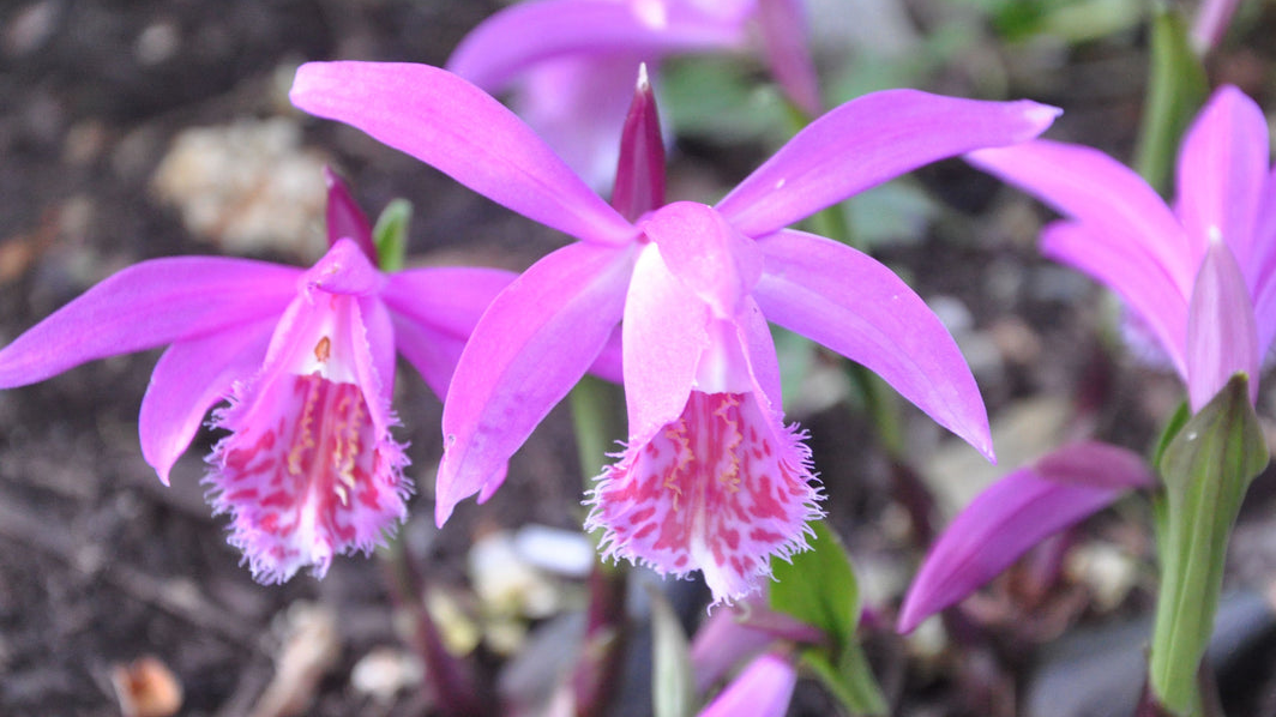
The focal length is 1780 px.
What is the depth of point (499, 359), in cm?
17.7
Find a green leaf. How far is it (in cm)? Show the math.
Location: (1199, 531)
Endpoints: (1167, 708), (1237, 373)
Size in the image = sqrt((1237 - 1167)^2 + (708 - 373)^2) = 342 px
Physical size ≈ 3.7 cm
Depth = focal length * physical size / size in the image = 1780 * 3.7 / 342 = 19.3 cm
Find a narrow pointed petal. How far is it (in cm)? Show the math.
Location: (458, 139)
Endpoints: (305, 64), (633, 232)
Size in the image = sqrt((633 - 305)^2 + (232 - 64)^2) = 369 px
Physical size ≈ 3.7 cm
Depth = focal length * physical size / size in the image = 1780 * 3.7 / 369 = 17.8 cm
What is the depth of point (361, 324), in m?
0.183
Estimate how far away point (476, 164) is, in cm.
18.0
